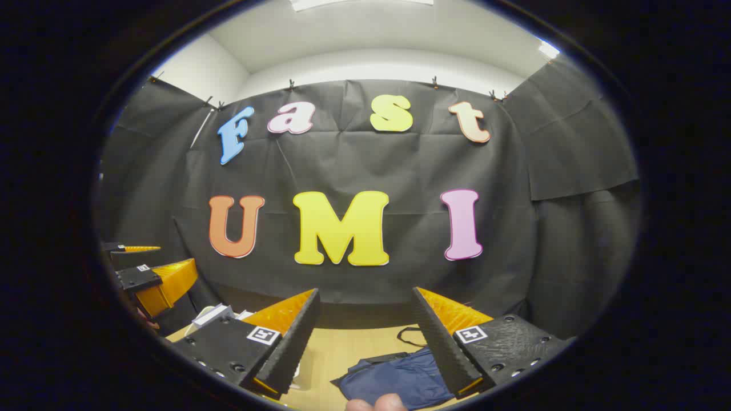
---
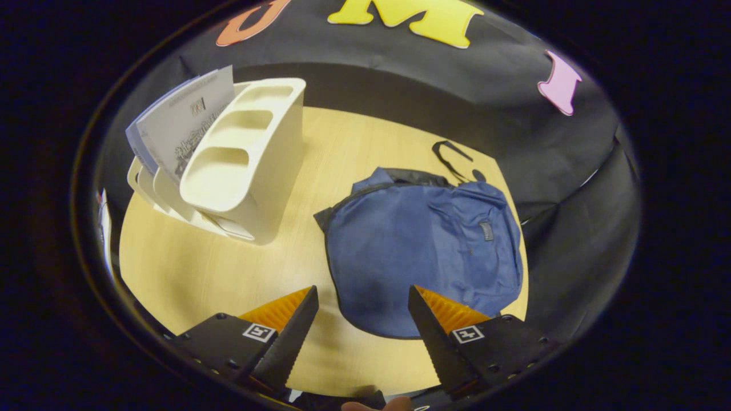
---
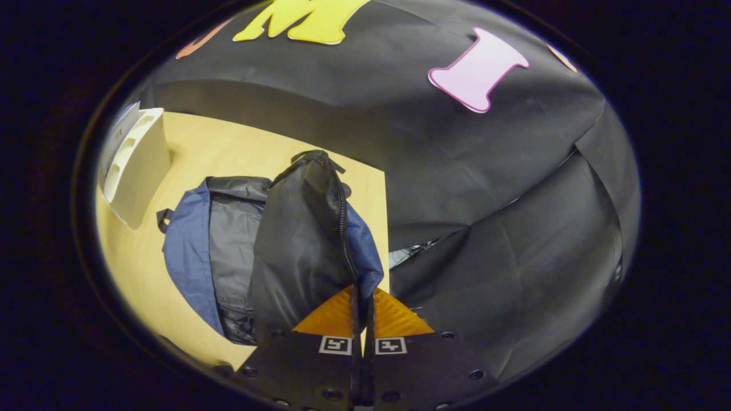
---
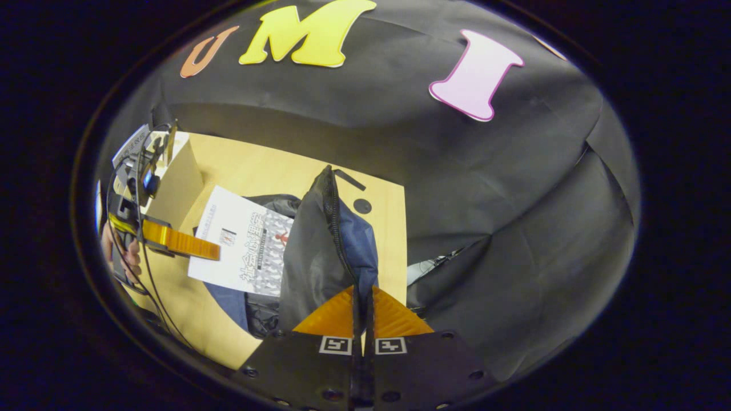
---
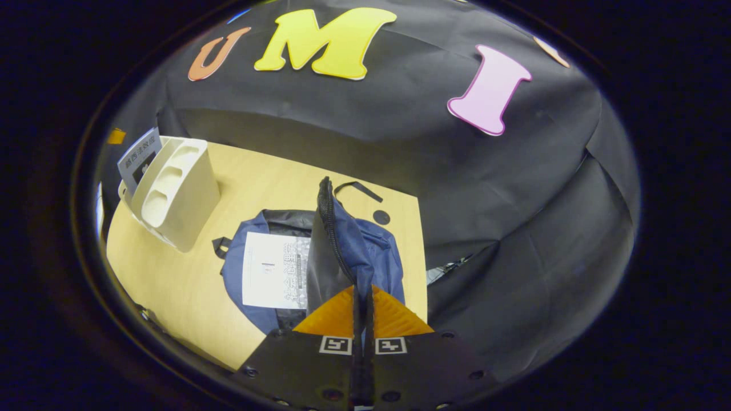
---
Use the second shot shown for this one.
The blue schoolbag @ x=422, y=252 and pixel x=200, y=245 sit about 39.6 cm from each other.
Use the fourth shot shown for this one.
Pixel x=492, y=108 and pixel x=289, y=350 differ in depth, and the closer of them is pixel x=289, y=350.
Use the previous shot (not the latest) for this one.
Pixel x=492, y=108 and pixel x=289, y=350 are 55.5 cm apart.
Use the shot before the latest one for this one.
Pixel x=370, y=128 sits 43.6 cm from the camera.
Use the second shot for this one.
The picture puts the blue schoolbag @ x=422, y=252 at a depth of 29.7 cm.
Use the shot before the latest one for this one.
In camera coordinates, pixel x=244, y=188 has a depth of 44.7 cm.
